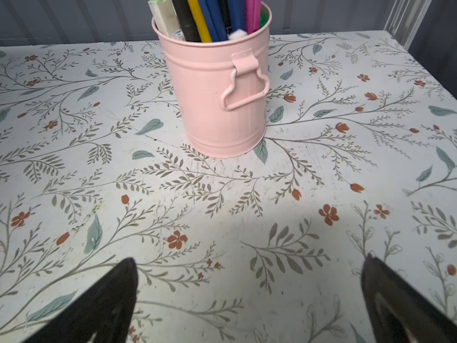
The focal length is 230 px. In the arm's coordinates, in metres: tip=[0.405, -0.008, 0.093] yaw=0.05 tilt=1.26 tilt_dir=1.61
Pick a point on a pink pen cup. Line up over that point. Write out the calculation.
Pink pen cup: at (221, 83)
Where the gripper would land: (253, 318)
Offset right in the picture ≈ -0.025 m
Offset up in the picture ≈ 0.116 m
Picture right, in the arm's axes = (cos(yaw), sin(yaw)) = (cos(0.05), sin(0.05)) = (0.999, 0.050)
Picture up, in the arm's axes = (-sin(yaw), cos(yaw)) = (-0.050, 0.999)
Move = offset right · picture right + offset up · picture up = -0.025 · (0.999, 0.050) + 0.116 · (-0.050, 0.999) = (-0.031, 0.115) m
Goal = tip + move = (0.405, -0.008) + (-0.031, 0.115) = (0.374, 0.107) m
Distance to move = √((-0.031)² + 0.115²) = 0.119 m
Lined up to begin with (within 0.02 m)? 0.119 ≥ 0.02, so no
